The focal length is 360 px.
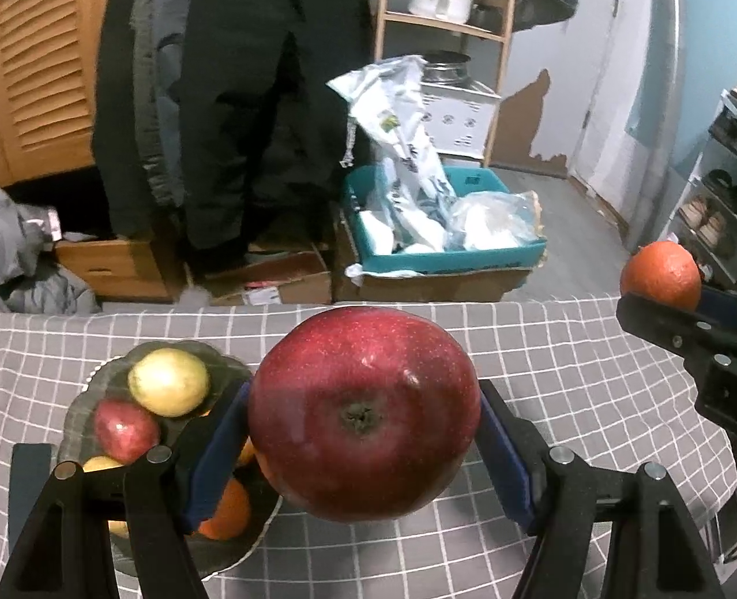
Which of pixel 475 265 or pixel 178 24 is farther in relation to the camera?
pixel 475 265

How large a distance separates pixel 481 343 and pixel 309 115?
441mm

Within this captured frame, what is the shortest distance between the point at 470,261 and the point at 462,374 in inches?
20.29

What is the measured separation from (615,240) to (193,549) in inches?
71.42

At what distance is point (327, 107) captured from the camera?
0.512m

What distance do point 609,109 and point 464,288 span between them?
1.588 m

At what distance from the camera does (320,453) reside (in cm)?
7.9

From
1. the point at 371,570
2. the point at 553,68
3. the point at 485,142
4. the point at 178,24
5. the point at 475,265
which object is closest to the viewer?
the point at 371,570

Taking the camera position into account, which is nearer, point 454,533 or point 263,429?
point 263,429

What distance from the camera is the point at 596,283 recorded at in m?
1.128

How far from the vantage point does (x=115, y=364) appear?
0.303 meters

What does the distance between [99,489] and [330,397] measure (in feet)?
0.211

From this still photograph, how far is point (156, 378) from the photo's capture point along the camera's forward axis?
27.1 centimetres

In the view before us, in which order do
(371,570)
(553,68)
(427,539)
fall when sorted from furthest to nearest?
(553,68) > (427,539) > (371,570)

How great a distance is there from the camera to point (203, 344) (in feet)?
1.069

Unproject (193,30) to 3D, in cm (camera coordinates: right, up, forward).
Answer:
(-24.4, 37.7, 34.4)

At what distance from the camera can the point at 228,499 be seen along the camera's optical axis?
228mm

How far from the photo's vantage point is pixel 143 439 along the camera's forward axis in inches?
9.90

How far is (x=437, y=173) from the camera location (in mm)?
680

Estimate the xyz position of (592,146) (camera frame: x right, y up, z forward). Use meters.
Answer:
(1.223, 0.814, 1.504)

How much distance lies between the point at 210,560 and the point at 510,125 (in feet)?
6.201

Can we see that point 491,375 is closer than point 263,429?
No

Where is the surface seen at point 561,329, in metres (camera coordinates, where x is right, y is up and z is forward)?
(0.268, -0.043, 0.437)
